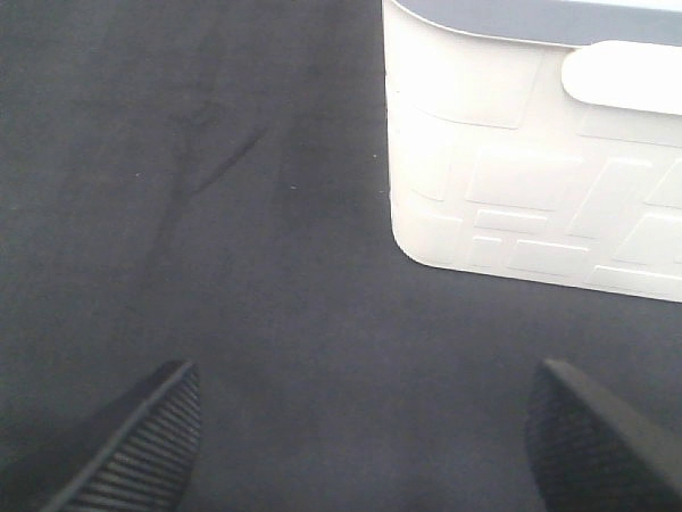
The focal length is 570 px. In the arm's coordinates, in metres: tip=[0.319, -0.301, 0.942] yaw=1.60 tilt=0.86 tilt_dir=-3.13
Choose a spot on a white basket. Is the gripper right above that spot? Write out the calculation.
White basket: pixel (534, 183)
Spot straight below the gripper: (346, 498)
Error right in the picture: about 0.088 m
Error up in the picture: about 0.130 m
Picture right, in the arm's axes = (cos(yaw), sin(yaw)) = (cos(1.60), sin(1.60)) = (-0.029, 1.000)
Picture up, in the arm's axes = (-sin(yaw), cos(yaw)) = (-1.000, -0.029)
Move = error right * picture right + error up * picture up = 0.088 * (-0.029, 1.000) + 0.130 * (-1.000, -0.029) = (-0.133, 0.084) m
New position = tip + move = (0.319, -0.301) + (-0.133, 0.084) = (0.186, -0.217) m
Length of the move = sqrt((-0.133)^2 + 0.084^2) = 0.157 m
Lined up (within 0.02 m)? 0.157 >= 0.02, so no
